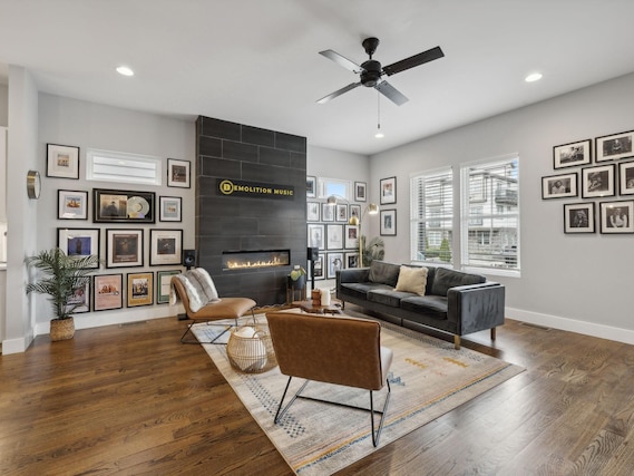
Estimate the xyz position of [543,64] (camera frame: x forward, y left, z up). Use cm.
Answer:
(326, -244, 187)

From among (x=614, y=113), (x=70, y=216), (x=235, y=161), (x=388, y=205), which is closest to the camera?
(x=614, y=113)

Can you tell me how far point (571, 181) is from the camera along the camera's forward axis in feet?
12.8

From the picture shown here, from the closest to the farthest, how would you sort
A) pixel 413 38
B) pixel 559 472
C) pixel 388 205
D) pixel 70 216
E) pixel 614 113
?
1. pixel 559 472
2. pixel 413 38
3. pixel 614 113
4. pixel 70 216
5. pixel 388 205

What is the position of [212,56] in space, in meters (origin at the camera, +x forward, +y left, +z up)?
(3.21, 1.08, 1.88)

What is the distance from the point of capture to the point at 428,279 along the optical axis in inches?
172

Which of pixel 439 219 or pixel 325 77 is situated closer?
pixel 325 77

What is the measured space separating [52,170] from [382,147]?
18.2 ft

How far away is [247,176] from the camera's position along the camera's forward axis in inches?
206

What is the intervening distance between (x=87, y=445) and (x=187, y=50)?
3.35 meters

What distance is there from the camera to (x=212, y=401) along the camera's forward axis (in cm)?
235

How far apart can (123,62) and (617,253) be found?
600 cm

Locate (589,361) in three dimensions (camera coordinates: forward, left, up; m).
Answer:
(2.97, -2.69, -1.22)

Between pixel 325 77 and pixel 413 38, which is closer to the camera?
pixel 413 38

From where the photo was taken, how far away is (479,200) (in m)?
5.05

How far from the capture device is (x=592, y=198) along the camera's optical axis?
3.76 metres

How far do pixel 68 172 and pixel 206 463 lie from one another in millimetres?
4264

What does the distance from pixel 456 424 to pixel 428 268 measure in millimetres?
2622

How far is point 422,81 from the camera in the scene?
144 inches

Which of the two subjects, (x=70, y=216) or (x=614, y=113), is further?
(x=70, y=216)

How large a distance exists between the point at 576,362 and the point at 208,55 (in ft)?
15.7

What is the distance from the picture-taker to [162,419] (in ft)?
7.00

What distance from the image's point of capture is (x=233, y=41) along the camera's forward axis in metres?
2.96
